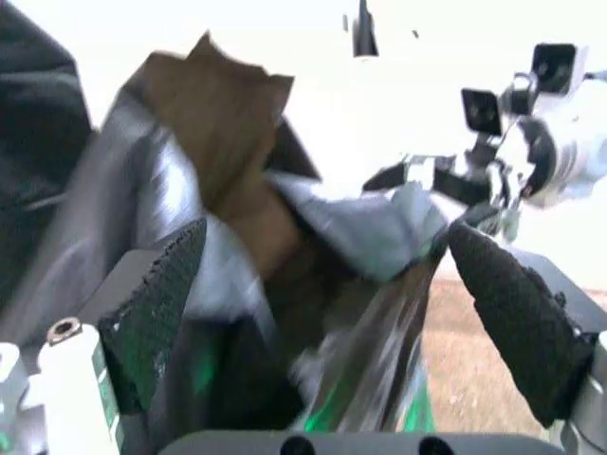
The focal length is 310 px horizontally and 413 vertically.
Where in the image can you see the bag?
(313, 275)

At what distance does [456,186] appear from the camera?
322 millimetres

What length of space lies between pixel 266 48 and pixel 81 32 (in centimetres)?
55.4

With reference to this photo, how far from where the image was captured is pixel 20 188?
1.224 feet

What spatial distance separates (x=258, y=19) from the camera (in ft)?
3.015

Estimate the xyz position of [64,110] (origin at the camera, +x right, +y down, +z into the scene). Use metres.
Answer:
(-0.308, -0.116, 0.394)

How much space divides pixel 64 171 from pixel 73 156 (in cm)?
1.8

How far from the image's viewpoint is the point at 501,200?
285mm

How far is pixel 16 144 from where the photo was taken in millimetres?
365

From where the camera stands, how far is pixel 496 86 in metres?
0.286

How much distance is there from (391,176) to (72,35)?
504 mm

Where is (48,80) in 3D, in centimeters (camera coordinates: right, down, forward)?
(-31.6, -14.0, 37.8)

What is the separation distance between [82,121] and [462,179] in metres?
0.477

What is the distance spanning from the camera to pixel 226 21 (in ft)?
2.616

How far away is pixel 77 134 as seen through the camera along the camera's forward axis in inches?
15.98
